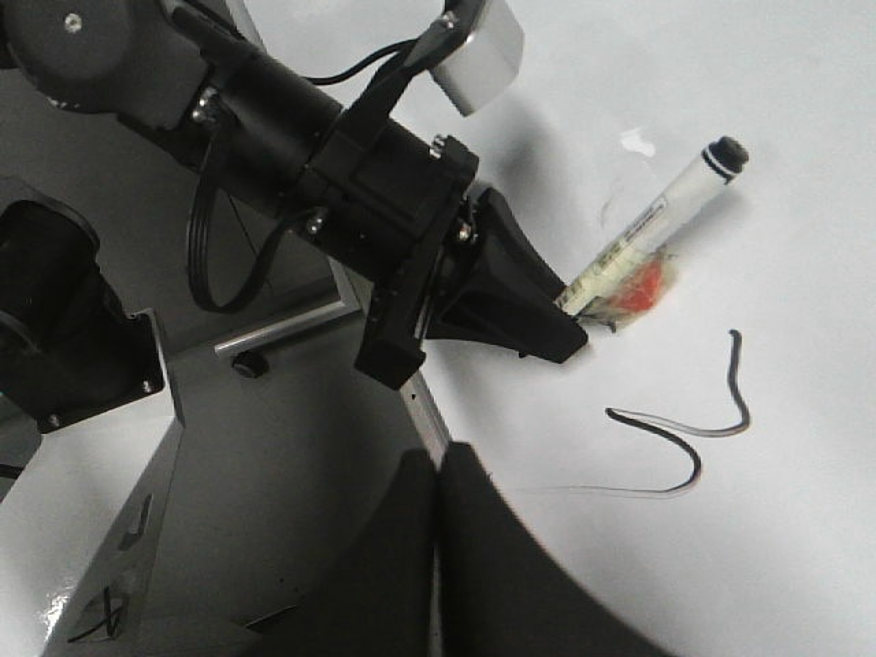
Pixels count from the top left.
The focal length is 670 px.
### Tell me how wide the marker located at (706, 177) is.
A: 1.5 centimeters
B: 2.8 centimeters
A

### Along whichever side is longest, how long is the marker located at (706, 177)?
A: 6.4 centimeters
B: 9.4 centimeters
B

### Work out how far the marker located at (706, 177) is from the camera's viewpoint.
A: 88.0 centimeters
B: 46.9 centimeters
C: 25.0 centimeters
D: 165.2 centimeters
C

